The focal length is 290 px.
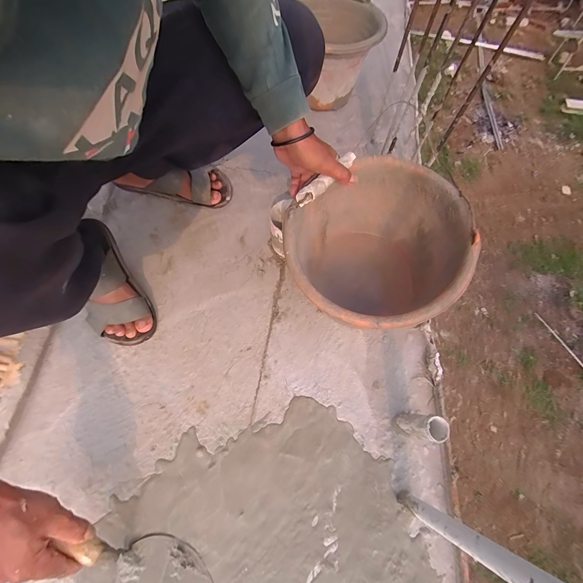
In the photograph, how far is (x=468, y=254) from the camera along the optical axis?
39.9 cm

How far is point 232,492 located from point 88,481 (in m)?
0.23

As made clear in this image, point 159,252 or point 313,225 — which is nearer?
point 313,225

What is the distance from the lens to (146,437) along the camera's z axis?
487 mm

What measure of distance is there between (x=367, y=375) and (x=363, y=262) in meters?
0.24

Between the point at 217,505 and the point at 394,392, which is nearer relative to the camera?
the point at 217,505

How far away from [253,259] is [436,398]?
436 millimetres

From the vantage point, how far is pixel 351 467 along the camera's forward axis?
18.55 inches

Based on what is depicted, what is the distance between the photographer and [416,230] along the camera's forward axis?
0.52 metres

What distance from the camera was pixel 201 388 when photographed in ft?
1.71

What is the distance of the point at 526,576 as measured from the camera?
0.760 ft

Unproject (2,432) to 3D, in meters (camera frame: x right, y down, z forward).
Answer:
(-0.463, 0.226, 0.467)

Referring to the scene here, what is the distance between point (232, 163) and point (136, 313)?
16.23 inches

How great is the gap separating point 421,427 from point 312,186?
37.4cm

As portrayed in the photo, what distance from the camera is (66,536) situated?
0.34 meters

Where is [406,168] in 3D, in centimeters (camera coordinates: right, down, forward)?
(18.7, -20.1, 47.3)

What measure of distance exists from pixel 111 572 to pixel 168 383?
0.26 metres

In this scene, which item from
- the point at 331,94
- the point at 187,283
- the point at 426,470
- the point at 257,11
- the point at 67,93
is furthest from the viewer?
the point at 331,94

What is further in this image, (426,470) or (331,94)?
(331,94)

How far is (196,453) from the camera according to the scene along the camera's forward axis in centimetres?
48.0

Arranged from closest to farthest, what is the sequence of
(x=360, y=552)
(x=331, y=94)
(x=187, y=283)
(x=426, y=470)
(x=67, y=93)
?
1. (x=67, y=93)
2. (x=360, y=552)
3. (x=426, y=470)
4. (x=187, y=283)
5. (x=331, y=94)

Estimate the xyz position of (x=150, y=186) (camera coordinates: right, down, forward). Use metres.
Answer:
(-0.298, -0.222, 0.614)

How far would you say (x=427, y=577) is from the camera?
1.345ft
